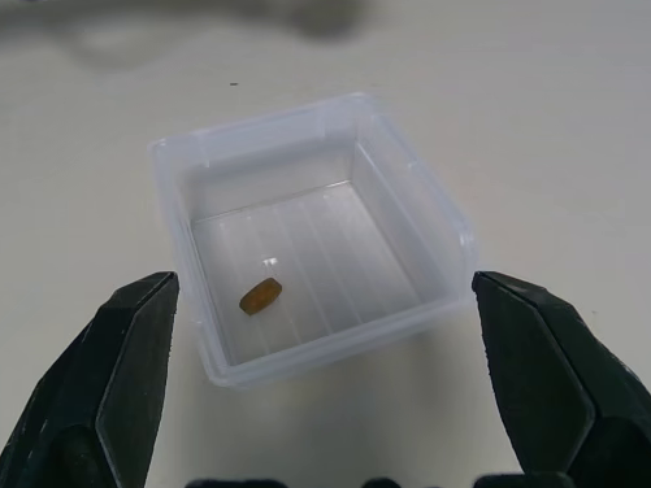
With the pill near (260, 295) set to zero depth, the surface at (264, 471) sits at -34 mm.
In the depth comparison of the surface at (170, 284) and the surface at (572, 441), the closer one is the surface at (572, 441).
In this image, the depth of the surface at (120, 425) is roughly 79 mm.
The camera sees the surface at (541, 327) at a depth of 97 mm.
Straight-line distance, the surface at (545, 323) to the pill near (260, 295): 127 mm.
